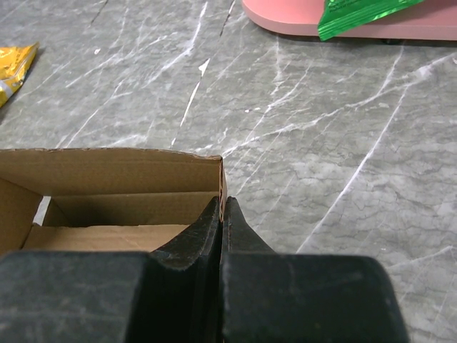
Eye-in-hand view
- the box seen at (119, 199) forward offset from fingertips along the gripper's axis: 0.7 cm
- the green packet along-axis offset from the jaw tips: 19.8 cm
